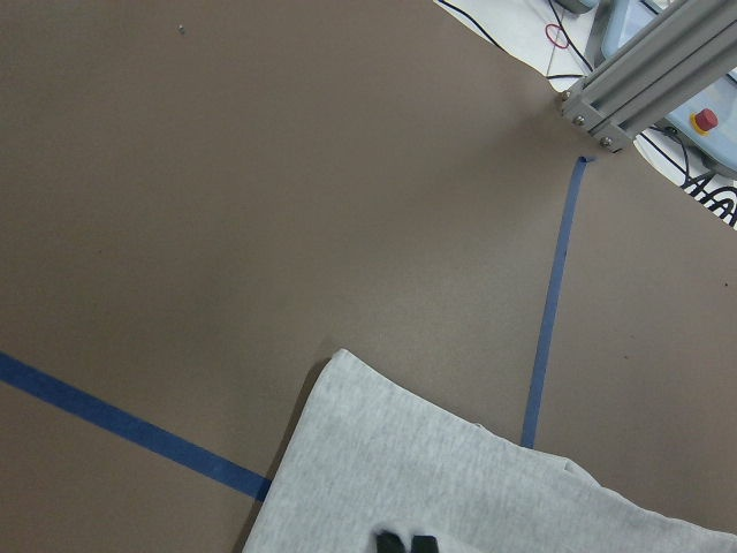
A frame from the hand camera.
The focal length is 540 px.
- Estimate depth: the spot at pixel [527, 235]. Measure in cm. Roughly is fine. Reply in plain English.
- I'd estimate 40 cm.
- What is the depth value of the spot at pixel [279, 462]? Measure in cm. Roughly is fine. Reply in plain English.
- 26 cm, roughly.
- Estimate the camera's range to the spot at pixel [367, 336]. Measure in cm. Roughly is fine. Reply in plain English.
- It's about 31 cm away.
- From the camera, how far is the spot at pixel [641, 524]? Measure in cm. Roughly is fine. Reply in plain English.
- 35 cm from the camera.
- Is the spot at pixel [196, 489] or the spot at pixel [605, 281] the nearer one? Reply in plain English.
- Should be the spot at pixel [196, 489].
